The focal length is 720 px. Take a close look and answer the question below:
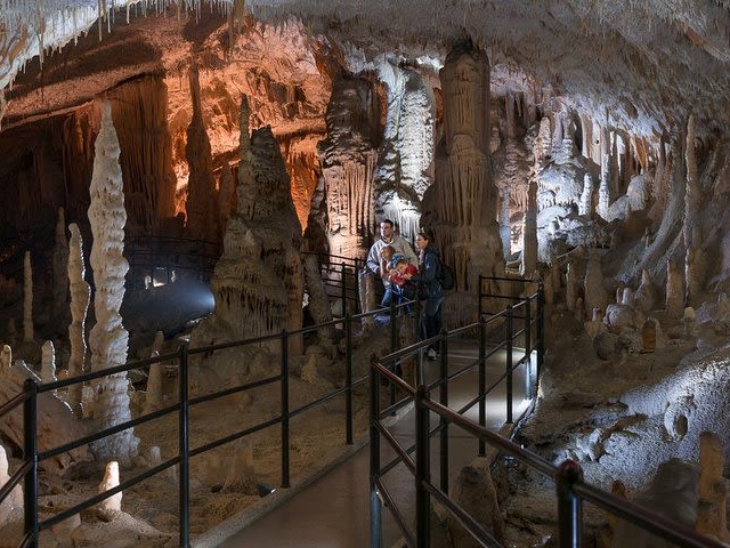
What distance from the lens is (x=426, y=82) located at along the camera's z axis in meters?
18.0

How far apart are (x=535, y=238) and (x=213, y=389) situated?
8.96 meters

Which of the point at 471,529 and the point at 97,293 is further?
the point at 97,293

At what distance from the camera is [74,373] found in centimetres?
911

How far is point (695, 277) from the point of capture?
11.8m

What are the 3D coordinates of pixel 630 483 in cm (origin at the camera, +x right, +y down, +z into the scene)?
(235, 186, 638)

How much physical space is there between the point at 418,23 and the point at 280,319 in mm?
6186

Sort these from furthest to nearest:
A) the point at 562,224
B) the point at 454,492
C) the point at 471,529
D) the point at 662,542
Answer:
the point at 562,224 → the point at 454,492 → the point at 662,542 → the point at 471,529

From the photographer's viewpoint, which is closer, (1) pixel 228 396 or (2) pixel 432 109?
(1) pixel 228 396

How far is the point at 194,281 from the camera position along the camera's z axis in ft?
60.0

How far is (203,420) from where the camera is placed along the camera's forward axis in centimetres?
934

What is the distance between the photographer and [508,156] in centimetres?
2263

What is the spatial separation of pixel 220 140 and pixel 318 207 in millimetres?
5518

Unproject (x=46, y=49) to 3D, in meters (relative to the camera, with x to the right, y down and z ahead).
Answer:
(-4.35, -3.06, 9.90)

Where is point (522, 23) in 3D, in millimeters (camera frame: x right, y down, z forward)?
(2741, -4344, 12498)

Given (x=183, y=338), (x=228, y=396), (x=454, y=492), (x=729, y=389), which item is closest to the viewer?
(x=454, y=492)

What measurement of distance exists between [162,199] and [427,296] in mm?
13482

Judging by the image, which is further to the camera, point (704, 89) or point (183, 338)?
point (183, 338)

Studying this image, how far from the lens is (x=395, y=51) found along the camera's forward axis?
625 inches

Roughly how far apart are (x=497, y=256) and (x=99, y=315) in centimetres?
843

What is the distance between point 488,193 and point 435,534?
11.2 metres

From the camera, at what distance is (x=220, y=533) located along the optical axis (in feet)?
11.9

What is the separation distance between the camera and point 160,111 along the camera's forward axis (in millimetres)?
19585
